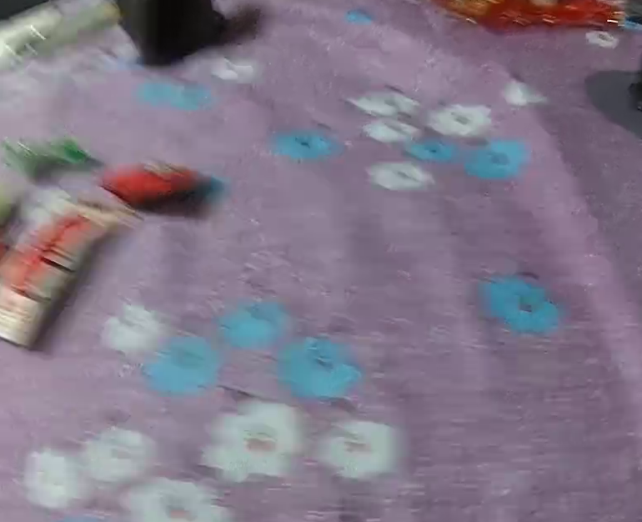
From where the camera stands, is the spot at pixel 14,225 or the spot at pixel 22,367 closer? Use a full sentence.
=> Of the spot at pixel 14,225 and the spot at pixel 22,367, the camera is closer to the spot at pixel 22,367.
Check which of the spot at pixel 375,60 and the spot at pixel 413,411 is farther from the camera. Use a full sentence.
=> Comparing the spot at pixel 413,411 and the spot at pixel 375,60, the more distant object is the spot at pixel 375,60.
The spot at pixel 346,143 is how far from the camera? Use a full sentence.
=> Measured from the camera, the spot at pixel 346,143 is 0.218 meters away.
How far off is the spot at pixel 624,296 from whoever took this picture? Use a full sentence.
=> Relative to the camera, the spot at pixel 624,296 sits at a depth of 0.144 meters.
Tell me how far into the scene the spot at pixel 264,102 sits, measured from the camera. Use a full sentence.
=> Seen from the camera, the spot at pixel 264,102 lies at a depth of 0.256 meters.
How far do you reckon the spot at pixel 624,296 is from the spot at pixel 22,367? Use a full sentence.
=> The direct distance between the spot at pixel 624,296 and the spot at pixel 22,367 works out to 0.208 meters.
